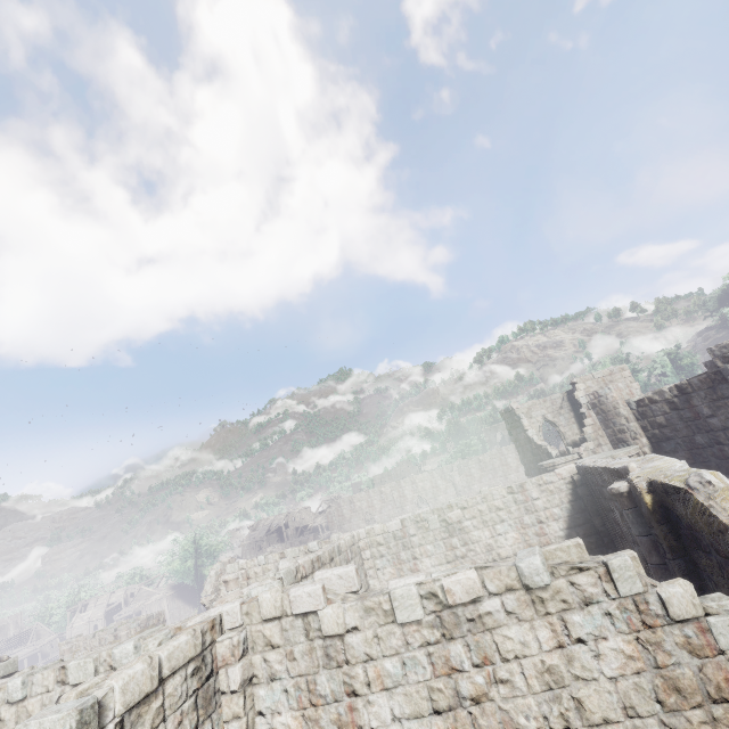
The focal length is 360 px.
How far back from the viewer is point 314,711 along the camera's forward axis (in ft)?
18.4

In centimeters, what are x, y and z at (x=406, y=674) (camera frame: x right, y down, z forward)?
(62, 466, 547)

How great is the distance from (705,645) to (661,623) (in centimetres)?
50

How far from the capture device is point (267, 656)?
6.03 meters

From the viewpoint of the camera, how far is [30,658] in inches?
2675

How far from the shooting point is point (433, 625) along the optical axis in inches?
219

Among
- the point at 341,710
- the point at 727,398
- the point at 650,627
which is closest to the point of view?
the point at 650,627

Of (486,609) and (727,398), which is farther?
(727,398)

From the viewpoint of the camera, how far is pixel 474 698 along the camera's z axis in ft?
17.0

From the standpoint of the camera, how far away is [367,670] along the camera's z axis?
220 inches

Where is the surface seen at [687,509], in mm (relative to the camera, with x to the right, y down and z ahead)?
(6932, 3117, 7824)

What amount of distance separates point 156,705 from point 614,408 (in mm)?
17052

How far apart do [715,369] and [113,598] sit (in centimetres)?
9340

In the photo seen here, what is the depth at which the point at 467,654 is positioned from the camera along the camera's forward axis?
17.6 feet

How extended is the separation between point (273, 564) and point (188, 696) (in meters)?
11.4

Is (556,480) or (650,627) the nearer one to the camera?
(650,627)

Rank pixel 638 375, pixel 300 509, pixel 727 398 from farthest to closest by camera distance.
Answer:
1. pixel 300 509
2. pixel 638 375
3. pixel 727 398

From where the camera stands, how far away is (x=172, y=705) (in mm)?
4961

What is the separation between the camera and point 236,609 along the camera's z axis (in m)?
6.32

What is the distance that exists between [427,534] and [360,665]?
959 centimetres

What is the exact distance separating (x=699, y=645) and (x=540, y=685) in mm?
2116

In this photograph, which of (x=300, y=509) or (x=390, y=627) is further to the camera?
(x=300, y=509)

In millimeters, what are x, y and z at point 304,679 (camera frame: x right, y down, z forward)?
(-946, 4982, 5766)
